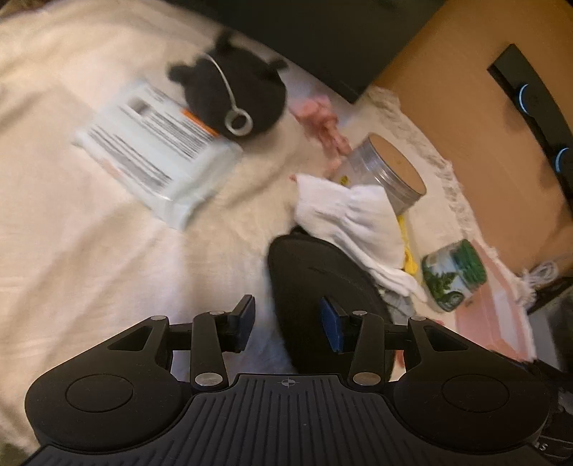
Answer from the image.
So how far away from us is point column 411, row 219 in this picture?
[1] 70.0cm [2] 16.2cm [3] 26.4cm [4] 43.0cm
[4] 43.0cm
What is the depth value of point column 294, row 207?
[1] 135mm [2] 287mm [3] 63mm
[2] 287mm
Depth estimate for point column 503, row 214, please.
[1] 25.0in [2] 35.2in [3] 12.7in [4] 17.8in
[4] 17.8in
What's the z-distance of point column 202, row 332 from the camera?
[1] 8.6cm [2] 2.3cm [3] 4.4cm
[1] 8.6cm
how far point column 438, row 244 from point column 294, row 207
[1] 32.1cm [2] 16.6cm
[1] 32.1cm
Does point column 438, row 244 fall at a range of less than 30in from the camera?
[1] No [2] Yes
[2] Yes
